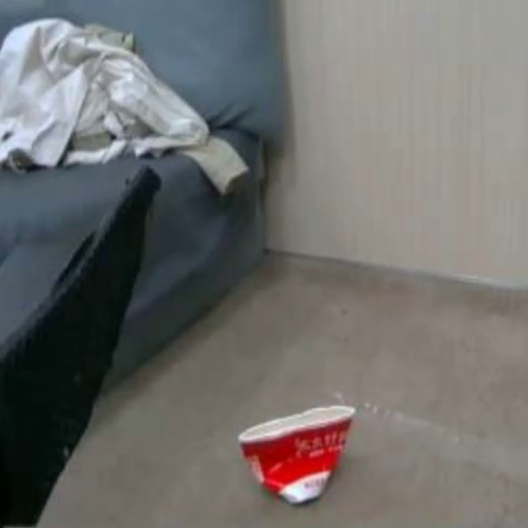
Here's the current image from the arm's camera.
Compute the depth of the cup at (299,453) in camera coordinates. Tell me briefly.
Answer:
Somewhere near 69.9 cm.
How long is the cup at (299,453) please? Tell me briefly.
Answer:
13.0 cm end to end.
